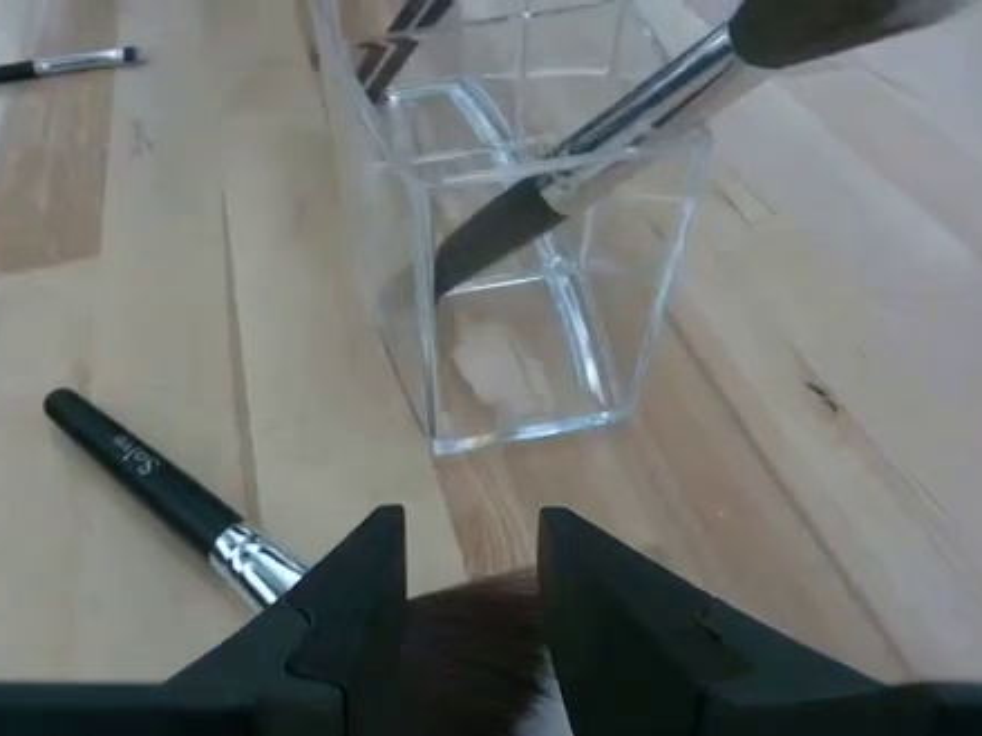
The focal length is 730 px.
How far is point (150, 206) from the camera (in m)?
0.258
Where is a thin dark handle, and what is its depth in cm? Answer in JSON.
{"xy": [155, 479], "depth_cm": 17.1}
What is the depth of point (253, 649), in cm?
6.4
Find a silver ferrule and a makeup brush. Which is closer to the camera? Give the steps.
Silver ferrule: pixel (253, 562), depth ≈ 15.6 cm
Makeup brush: pixel (705, 74), depth ≈ 11.0 cm
Comparison: 11.0 < 15.6
Closer to the camera: makeup brush
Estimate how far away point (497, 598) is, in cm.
15.5
